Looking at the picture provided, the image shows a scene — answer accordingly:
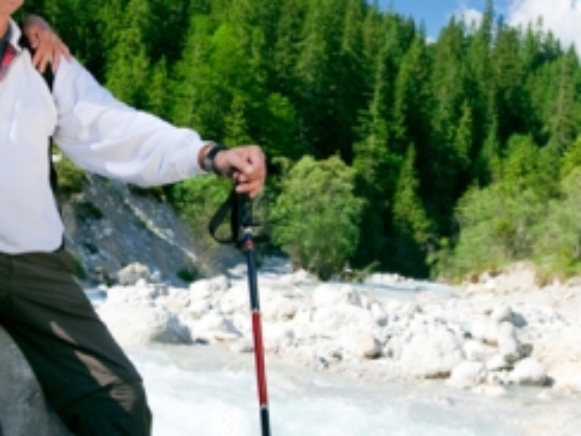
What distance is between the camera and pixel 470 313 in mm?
28074

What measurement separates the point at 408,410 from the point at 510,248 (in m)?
50.5

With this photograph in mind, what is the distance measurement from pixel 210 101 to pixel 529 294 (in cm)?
2597

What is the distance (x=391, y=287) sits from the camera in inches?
1919

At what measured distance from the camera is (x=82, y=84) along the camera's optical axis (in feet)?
14.4

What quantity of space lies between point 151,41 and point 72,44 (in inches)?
380

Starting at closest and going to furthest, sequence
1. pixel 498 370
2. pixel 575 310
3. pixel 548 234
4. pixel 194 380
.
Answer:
1. pixel 194 380
2. pixel 498 370
3. pixel 575 310
4. pixel 548 234

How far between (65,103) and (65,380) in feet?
4.34

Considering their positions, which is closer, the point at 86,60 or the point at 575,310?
the point at 575,310

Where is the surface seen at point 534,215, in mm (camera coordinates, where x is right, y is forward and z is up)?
(16241, 65726, 73)

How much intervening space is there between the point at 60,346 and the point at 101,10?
241 feet

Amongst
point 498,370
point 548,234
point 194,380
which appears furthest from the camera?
point 548,234

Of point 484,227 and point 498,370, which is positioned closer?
point 498,370

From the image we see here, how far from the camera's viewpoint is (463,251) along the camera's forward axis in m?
65.6

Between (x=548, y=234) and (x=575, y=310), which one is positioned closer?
(x=575, y=310)

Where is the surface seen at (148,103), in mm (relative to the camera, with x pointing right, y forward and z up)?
(-8948, 58068, 7163)

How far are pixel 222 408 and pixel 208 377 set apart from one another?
225 centimetres

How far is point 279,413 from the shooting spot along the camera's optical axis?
41.8 feet

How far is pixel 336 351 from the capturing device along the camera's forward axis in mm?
17936

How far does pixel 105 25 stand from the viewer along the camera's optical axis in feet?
238

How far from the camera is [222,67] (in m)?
62.0

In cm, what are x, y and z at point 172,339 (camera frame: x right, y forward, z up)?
(-226, 1753, -232)

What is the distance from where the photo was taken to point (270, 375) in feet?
51.2
